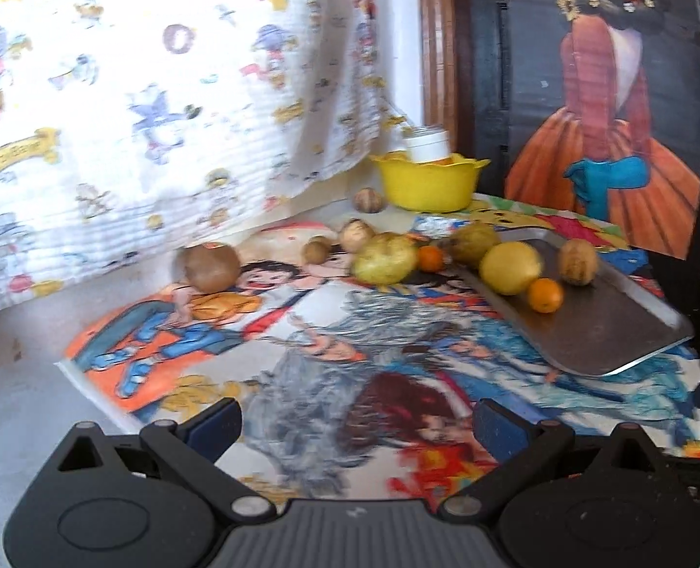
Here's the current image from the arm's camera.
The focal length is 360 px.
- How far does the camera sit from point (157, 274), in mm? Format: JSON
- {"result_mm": 349}
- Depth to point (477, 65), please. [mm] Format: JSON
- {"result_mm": 806}
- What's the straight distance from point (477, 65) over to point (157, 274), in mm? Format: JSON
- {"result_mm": 924}
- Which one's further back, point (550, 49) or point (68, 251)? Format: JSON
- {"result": "point (550, 49)"}
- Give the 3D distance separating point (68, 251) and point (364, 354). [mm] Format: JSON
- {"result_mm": 254}
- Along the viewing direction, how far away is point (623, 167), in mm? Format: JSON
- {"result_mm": 723}
